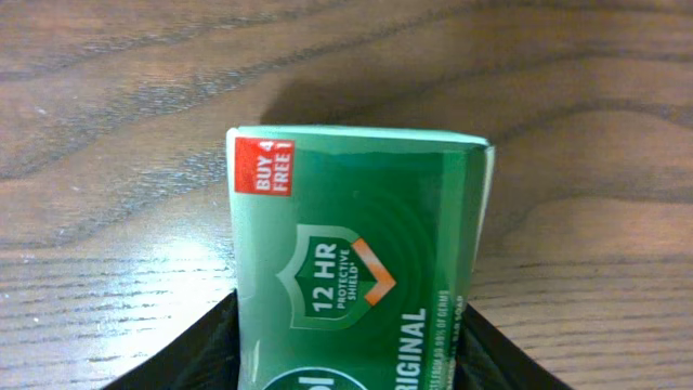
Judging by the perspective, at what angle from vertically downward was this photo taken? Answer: roughly 10°
